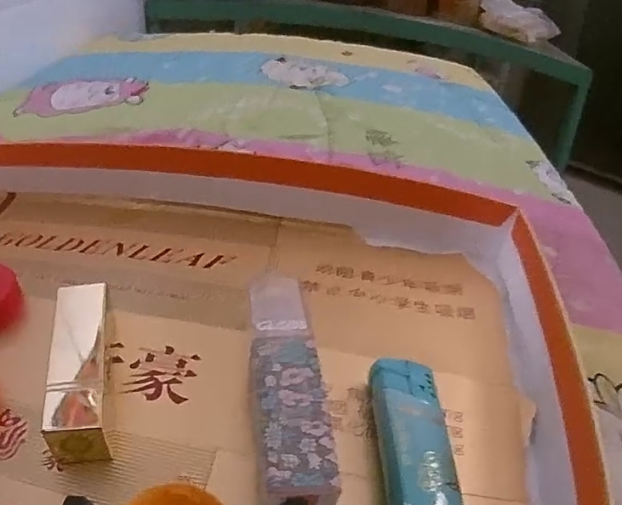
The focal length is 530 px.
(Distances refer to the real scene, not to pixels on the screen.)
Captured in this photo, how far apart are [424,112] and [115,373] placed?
360mm

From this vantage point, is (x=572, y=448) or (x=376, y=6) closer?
(x=572, y=448)

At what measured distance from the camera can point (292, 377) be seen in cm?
14.6

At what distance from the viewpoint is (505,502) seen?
0.473 feet

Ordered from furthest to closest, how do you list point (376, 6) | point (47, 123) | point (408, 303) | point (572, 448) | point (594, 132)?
point (594, 132) → point (376, 6) → point (47, 123) → point (408, 303) → point (572, 448)

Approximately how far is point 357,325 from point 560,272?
0.451ft

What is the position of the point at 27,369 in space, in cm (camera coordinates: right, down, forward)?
(-9.6, 3.8, 15.8)

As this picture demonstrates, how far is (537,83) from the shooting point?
1989 millimetres

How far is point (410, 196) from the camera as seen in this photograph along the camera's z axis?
0.242 meters

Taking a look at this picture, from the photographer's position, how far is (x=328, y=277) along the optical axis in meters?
0.221

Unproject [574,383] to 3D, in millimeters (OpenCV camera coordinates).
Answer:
(89, 37, 155)

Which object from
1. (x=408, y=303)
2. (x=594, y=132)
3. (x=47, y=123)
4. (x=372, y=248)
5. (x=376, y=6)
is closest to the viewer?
(x=408, y=303)

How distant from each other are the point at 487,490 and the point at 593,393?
8.2 centimetres

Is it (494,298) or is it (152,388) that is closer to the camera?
(152,388)

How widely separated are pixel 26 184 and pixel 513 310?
248mm

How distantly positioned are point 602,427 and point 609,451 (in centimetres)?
1.2

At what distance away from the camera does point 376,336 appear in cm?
19.5

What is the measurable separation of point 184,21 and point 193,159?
30.35 inches

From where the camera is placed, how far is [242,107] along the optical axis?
0.389 meters

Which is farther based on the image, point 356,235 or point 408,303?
point 356,235

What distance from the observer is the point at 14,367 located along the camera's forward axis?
0.516ft

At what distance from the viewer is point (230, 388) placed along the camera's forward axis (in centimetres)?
16.3

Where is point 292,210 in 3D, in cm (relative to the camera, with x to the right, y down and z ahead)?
(-0.8, -2.0, 25.1)
